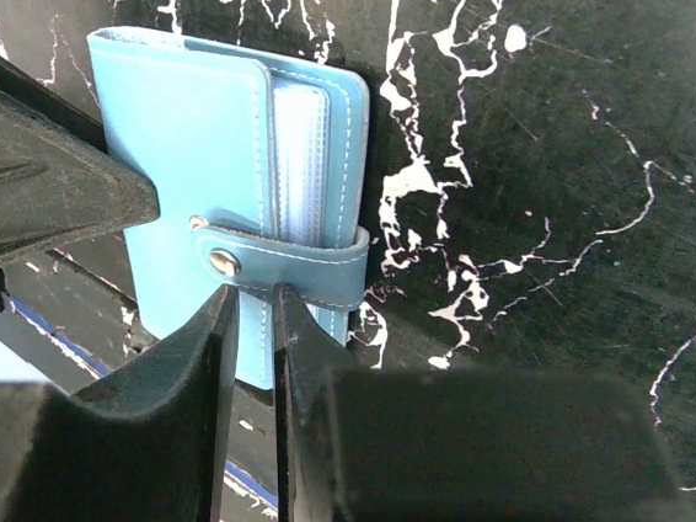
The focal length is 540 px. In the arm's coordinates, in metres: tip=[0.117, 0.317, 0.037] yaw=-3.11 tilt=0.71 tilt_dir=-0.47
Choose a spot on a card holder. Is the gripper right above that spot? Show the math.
Card holder: pixel (234, 121)
Spot straight below the gripper: (263, 285)
Gap right in the picture ≈ -0.009 m
Gap up in the picture ≈ 0.047 m
Picture right, in the arm's axes = (cos(yaw), sin(yaw)) = (cos(-3.11), sin(-3.11)) = (-1.000, -0.032)
Picture up, in the arm's axes = (-sin(yaw), cos(yaw)) = (0.032, -1.000)
Move = gap right × picture right + gap up × picture up = -0.009 × (-1.000, -0.032) + 0.047 × (0.032, -1.000) = (0.011, -0.047) m
New position = tip + move = (0.117, 0.317) + (0.011, -0.047) = (0.128, 0.270) m
Distance to move = √(0.011² + (-0.047)²) = 0.048 m
Lined up (within 0.02 m)? 0.048 ≥ 0.02, so no
